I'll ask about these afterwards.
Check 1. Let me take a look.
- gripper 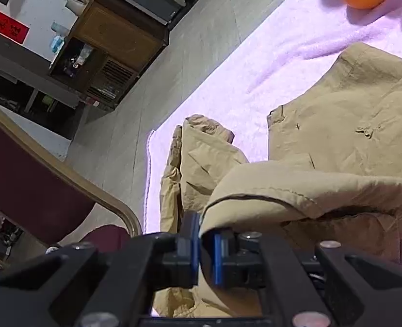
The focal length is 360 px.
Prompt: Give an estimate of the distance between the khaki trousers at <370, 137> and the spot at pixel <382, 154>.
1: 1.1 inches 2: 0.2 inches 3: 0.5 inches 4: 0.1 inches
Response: 1: 1.1 inches

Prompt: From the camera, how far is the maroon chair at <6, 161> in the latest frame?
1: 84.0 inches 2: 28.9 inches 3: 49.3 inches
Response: 2: 28.9 inches

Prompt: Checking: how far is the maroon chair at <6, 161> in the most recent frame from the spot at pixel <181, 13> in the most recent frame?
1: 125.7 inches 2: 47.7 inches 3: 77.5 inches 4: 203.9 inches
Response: 3: 77.5 inches

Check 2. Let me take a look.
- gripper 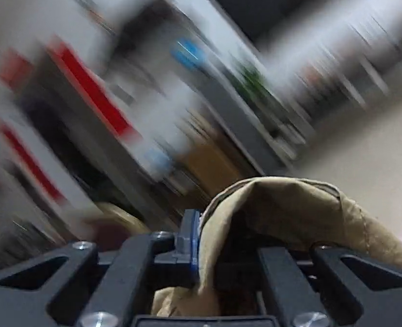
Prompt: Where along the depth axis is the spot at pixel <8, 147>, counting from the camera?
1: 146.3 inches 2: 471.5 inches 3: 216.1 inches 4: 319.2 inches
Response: 1: 146.3 inches

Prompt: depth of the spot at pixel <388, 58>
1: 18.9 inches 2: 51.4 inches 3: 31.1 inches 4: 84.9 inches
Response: 4: 84.9 inches

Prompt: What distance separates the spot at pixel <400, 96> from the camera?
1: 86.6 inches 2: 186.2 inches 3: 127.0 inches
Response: 1: 86.6 inches

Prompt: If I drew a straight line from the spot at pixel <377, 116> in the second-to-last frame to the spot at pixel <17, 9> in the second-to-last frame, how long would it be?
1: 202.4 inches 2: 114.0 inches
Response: 2: 114.0 inches

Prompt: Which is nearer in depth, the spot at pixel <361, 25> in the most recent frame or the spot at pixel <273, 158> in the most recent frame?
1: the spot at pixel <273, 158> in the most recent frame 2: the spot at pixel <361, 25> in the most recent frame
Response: 2: the spot at pixel <361, 25> in the most recent frame

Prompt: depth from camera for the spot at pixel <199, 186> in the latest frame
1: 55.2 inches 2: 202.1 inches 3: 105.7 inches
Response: 3: 105.7 inches

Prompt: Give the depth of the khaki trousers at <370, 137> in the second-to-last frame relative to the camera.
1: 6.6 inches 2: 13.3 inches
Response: 2: 13.3 inches

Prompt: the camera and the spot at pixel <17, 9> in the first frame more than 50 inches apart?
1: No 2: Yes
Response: 2: Yes

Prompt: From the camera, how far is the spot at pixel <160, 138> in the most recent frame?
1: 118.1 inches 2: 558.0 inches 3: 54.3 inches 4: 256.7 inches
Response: 1: 118.1 inches

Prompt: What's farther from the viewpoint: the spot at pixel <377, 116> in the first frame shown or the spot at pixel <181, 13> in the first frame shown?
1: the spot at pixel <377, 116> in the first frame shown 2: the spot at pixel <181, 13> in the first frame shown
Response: 2: the spot at pixel <181, 13> in the first frame shown

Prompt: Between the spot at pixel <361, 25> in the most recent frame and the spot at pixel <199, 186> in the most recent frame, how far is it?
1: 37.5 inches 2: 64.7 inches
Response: 2: 64.7 inches

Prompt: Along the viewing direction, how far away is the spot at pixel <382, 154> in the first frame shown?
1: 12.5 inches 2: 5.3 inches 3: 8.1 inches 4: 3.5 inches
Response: 1: 12.5 inches

